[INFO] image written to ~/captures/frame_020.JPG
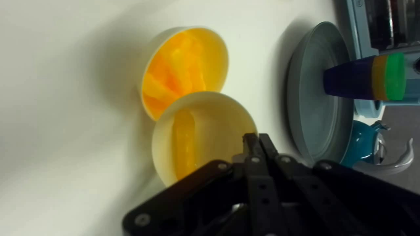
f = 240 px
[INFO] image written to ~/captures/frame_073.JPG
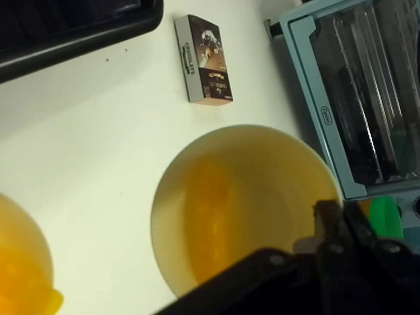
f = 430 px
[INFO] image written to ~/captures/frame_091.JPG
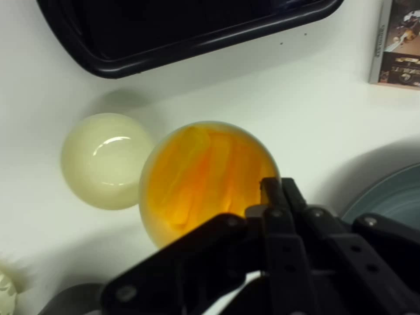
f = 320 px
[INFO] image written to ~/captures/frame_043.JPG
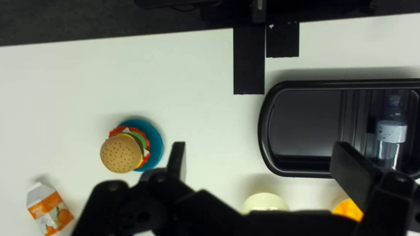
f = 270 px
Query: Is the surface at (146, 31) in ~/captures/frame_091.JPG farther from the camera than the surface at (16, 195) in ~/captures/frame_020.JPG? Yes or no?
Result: yes
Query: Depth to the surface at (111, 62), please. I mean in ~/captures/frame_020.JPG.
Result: 18.4 centimetres
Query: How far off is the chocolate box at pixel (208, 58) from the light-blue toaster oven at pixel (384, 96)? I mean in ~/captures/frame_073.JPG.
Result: 26.9 centimetres
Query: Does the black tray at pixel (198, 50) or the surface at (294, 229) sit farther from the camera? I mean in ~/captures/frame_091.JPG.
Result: the black tray at pixel (198, 50)
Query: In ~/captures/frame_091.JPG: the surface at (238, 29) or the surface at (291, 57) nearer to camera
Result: the surface at (238, 29)
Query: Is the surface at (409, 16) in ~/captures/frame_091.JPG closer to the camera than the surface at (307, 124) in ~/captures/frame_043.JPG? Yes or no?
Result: yes
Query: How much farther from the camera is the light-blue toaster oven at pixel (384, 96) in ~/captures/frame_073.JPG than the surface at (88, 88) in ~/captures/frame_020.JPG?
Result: 37.0 centimetres
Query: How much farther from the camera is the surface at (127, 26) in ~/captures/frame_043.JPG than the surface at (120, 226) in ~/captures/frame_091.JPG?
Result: 113.1 centimetres
